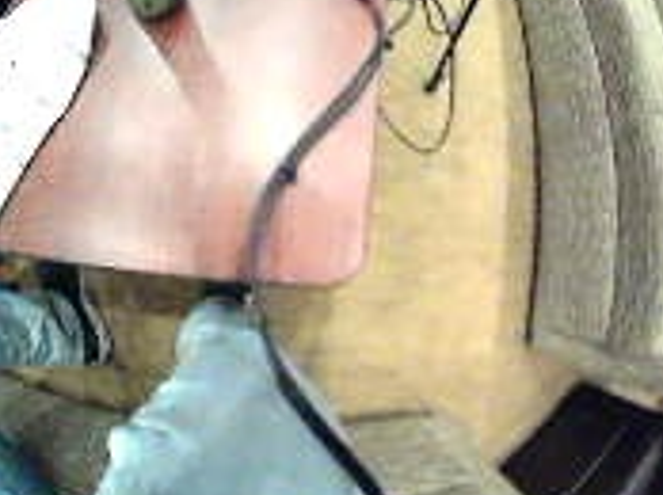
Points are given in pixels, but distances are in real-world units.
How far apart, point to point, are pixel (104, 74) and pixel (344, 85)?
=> 0.236 m
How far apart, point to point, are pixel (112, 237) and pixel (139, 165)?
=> 0.066 m
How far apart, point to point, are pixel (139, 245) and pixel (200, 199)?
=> 0.067 m
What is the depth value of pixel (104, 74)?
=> 0.214 m
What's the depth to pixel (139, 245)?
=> 0.230 m
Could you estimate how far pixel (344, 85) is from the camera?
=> 0.254 m
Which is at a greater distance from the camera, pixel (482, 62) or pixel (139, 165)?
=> Pixel (482, 62)
